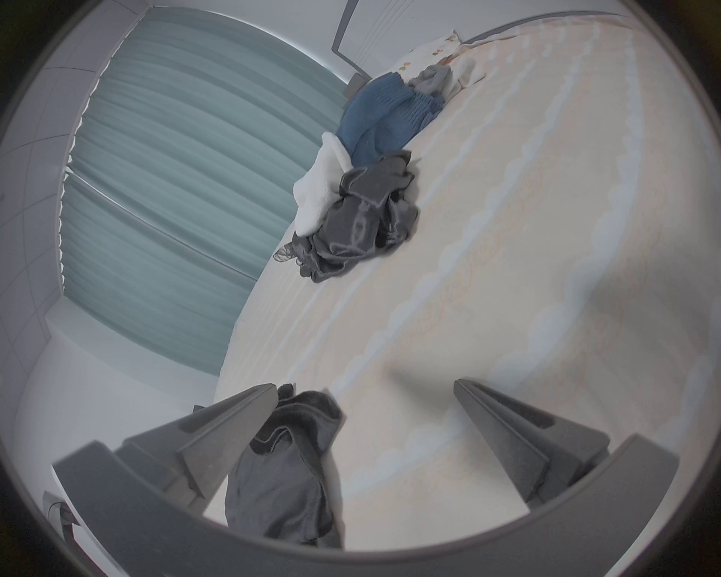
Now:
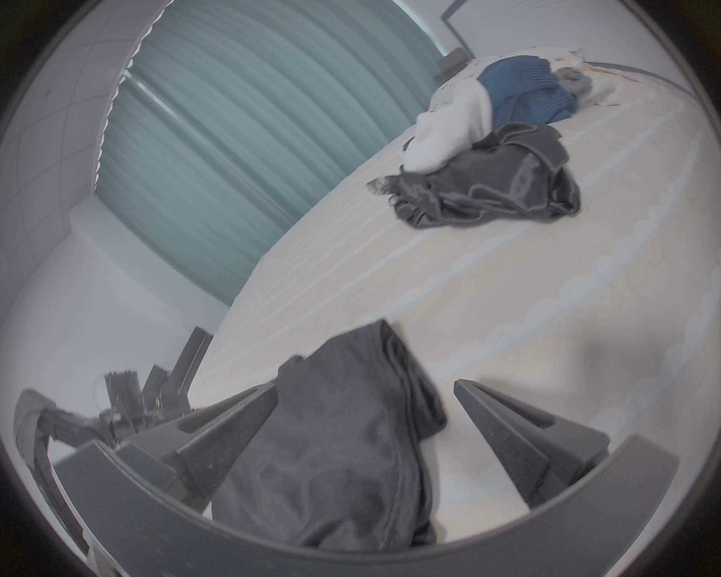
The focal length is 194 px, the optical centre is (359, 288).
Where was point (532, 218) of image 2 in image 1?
[376, 255]
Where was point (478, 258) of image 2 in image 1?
[344, 303]
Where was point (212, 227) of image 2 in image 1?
[182, 304]
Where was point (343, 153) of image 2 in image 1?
[282, 204]
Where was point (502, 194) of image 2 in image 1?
[347, 246]
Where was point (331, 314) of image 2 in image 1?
[275, 369]
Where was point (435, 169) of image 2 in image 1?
[315, 230]
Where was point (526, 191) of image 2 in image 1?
[363, 235]
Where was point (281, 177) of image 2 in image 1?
[233, 241]
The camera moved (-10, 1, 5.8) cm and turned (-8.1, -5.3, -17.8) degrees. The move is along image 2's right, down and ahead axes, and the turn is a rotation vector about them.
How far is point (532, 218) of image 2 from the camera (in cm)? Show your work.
Match in image 1: (376, 255)
Lens distortion: too large to triangulate
Depth ≈ 13.0 cm
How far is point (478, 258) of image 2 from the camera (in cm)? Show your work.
Match in image 1: (344, 303)
Lens distortion: too large to triangulate
Depth ≈ 15.4 cm
